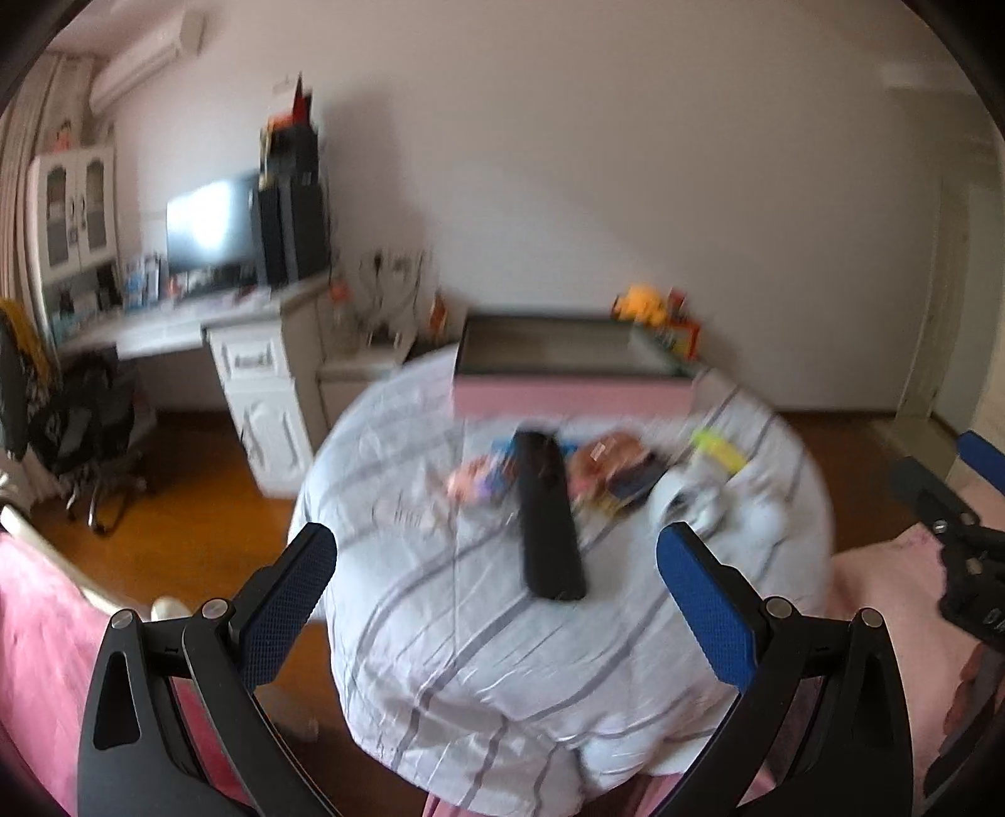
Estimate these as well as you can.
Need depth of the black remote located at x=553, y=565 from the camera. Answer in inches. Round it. 9 in
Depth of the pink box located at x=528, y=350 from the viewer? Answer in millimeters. 591 mm
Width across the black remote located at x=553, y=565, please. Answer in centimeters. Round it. 3 cm
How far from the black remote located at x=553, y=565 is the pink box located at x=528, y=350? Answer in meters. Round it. 0.42 m
